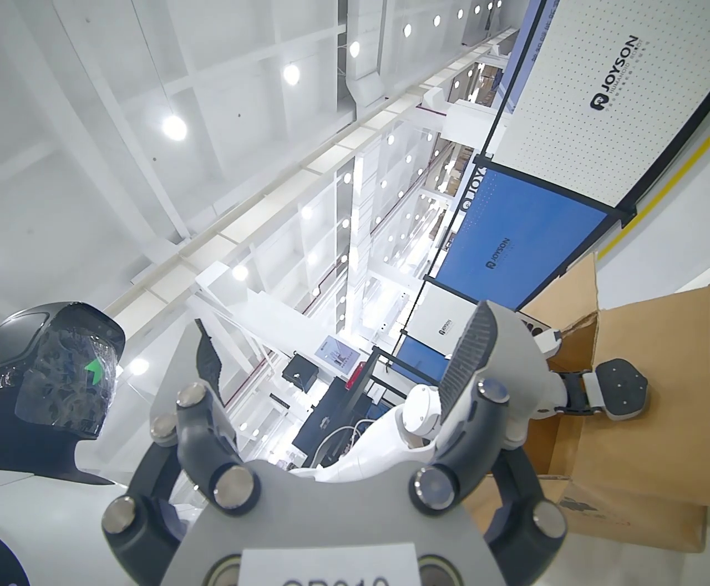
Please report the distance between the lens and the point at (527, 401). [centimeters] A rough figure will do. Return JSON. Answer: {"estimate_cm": 8}
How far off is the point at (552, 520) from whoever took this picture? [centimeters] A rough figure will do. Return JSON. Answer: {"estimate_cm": 6}
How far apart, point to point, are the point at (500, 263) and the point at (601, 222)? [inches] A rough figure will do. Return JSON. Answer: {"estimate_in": 34}
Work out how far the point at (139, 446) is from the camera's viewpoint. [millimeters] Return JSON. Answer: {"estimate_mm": 4024}
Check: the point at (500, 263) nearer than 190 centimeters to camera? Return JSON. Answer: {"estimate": false}
